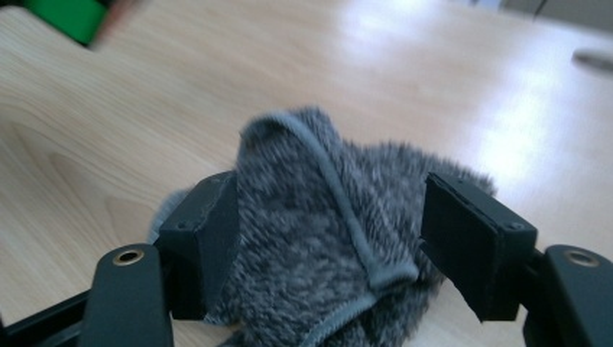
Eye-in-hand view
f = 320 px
Of the grey fluffy cloth at column 318, row 239 and the surface at column 80, row 247, the camera is farther from the surface at column 80, row 247.
Of the pair the surface at column 70, row 193 and the surface at column 482, row 60, the one farther out is the surface at column 482, row 60.
The actual distance between the grey fluffy cloth at column 318, row 239 and the surface at column 553, row 65 is close to 12.9 inches.
Seen from the camera, of the surface at column 243, row 94 and the surface at column 563, row 256 the further one is the surface at column 243, row 94.
From where the picture was taken, the surface at column 553, row 65 is about 12.1 inches away.
